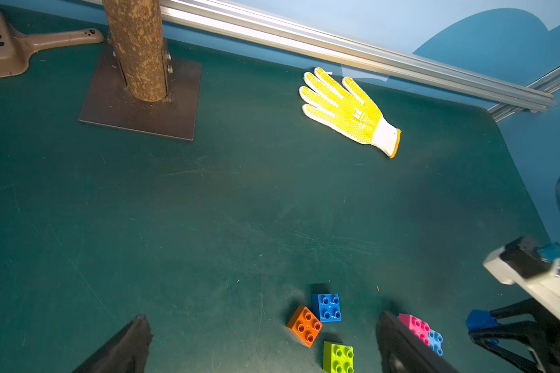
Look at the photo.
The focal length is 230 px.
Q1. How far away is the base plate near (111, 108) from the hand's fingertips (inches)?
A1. Looks like 13.2 in.

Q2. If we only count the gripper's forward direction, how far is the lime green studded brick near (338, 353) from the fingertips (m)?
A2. Still 0.099 m.

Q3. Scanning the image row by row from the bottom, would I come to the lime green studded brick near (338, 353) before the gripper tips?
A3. Yes.

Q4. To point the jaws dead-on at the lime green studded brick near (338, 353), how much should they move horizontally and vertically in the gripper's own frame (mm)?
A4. The gripper should go 93 mm to the right and 219 mm down.

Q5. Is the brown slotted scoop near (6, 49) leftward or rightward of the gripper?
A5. I'd say left.

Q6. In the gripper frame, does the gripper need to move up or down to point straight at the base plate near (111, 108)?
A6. To aim directly at the base plate near (111, 108), the end effector must shift, in its own frame, up.

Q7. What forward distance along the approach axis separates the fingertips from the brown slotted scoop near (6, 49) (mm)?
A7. I'd say 259 mm.

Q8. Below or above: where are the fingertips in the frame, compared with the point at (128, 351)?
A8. The fingertips appear above the point at (128, 351) in the frame.

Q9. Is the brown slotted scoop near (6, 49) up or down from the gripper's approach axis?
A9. For pointing at the brown slotted scoop near (6, 49), the required vertical shift in the gripper's own frame is up.

